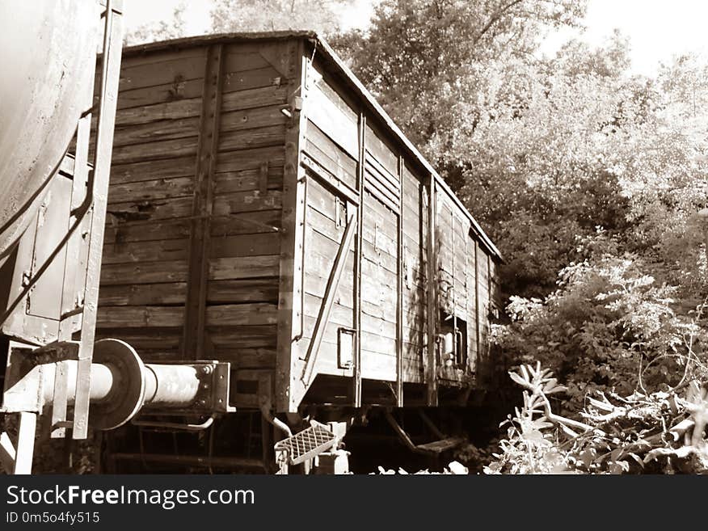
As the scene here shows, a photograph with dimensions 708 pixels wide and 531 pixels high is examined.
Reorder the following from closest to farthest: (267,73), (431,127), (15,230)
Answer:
1. (15,230)
2. (267,73)
3. (431,127)

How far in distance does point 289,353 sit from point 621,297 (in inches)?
252

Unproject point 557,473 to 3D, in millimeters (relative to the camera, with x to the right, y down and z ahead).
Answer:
(1112, 1136, 3619)

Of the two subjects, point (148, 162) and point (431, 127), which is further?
point (431, 127)

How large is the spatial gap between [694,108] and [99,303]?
14.3 metres

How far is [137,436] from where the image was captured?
22.1 ft

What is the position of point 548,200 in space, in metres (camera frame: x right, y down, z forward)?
(4.59, -1.54, 15.62)

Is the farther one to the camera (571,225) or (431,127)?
(431,127)

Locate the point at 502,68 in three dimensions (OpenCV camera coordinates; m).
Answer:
(4.87, -6.48, 21.74)

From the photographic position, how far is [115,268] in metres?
6.00

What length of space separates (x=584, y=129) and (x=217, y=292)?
1336 cm

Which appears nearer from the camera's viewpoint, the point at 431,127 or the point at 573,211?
the point at 573,211

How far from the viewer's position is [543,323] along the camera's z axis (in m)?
11.1

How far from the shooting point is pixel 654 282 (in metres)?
10.8

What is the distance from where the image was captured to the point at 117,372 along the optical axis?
12.1ft

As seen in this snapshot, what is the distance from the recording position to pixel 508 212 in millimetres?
16833

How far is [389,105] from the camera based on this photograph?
20.5 meters

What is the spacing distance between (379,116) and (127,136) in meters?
2.83

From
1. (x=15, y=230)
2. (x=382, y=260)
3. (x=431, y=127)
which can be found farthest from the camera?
(x=431, y=127)

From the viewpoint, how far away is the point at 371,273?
23.8 feet

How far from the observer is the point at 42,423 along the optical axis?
327cm

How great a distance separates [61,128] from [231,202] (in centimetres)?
296

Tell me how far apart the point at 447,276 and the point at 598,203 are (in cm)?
653
